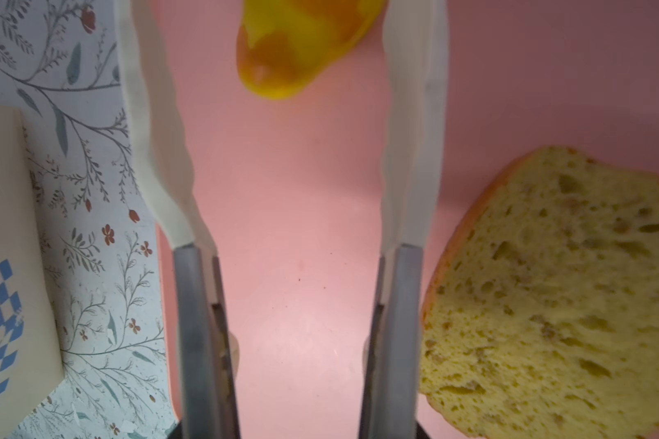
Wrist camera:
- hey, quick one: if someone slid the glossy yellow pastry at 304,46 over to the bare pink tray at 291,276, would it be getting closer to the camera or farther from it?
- Farther.
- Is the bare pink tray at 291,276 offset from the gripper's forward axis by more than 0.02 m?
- No.
